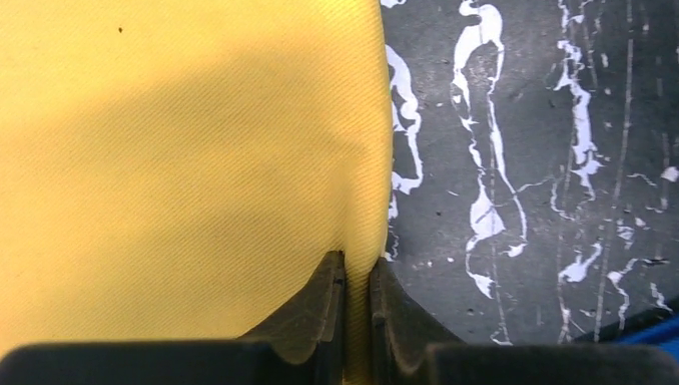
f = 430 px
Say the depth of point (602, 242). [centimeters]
Roughly 18.0 cm
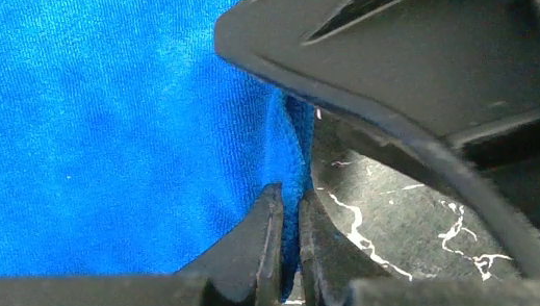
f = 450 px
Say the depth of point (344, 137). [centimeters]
Roughly 18.4 cm
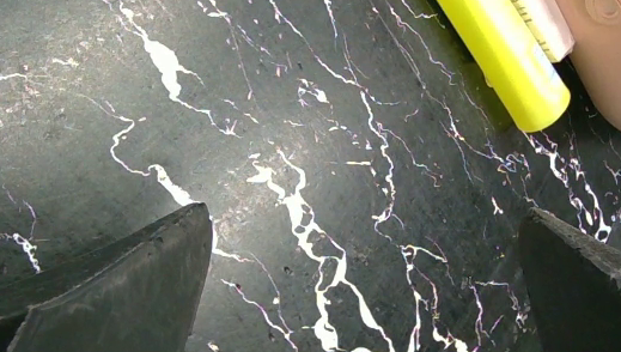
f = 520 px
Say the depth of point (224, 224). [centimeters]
Roughly 25.9 cm
